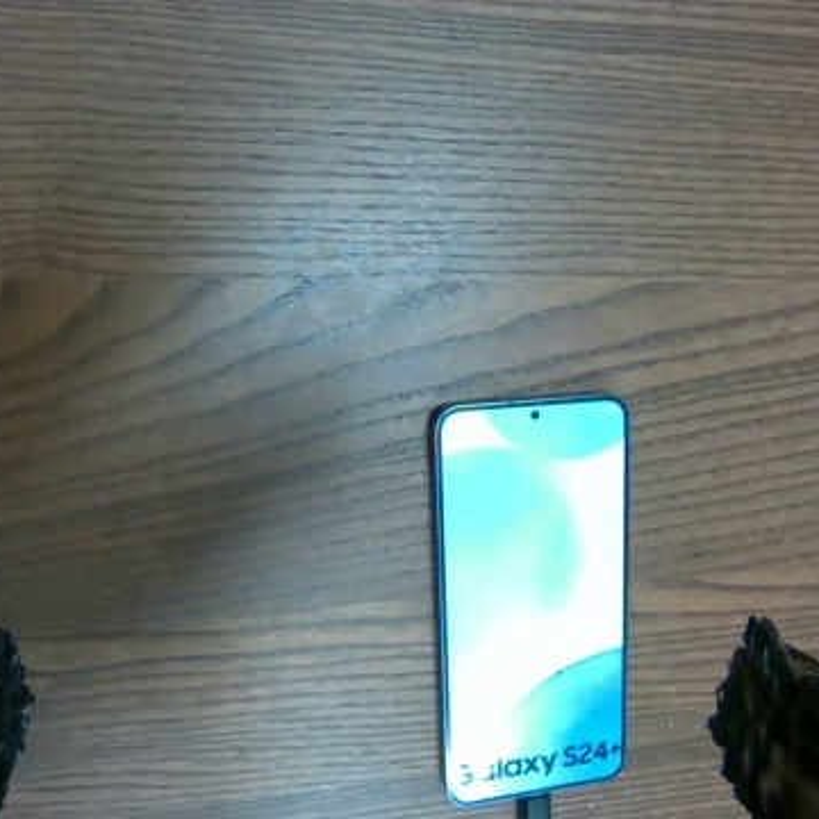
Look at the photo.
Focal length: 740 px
The separation between the fingertips and the phone at pixel (528,453) measures 18.4 cm.
